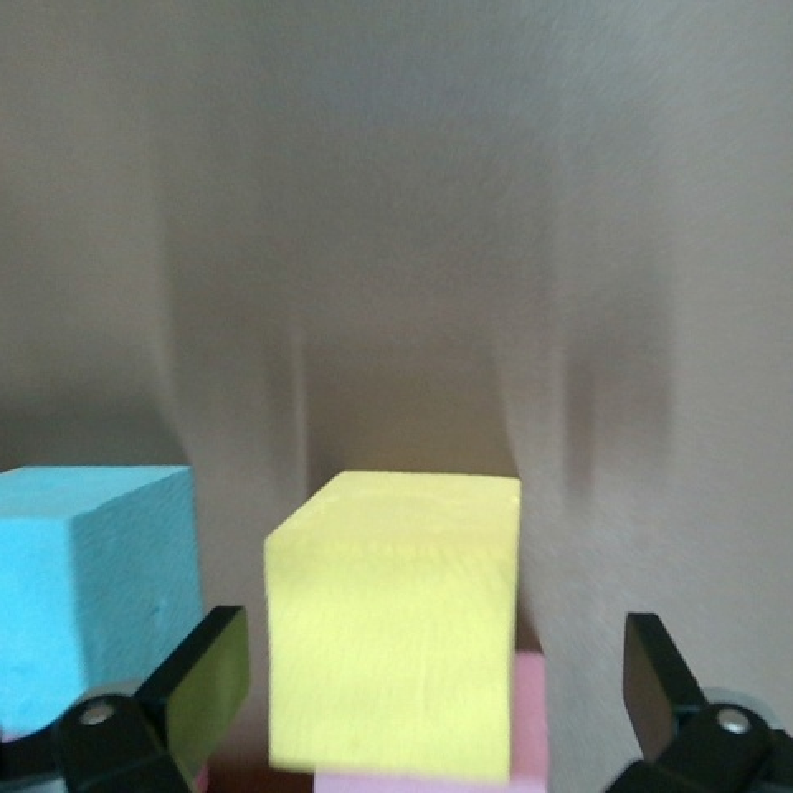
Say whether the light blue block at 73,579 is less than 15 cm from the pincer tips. Yes
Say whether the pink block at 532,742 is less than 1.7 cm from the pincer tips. No
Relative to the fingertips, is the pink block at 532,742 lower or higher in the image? Lower
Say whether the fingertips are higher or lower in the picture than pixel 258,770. Higher
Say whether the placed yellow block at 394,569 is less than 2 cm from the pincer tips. No
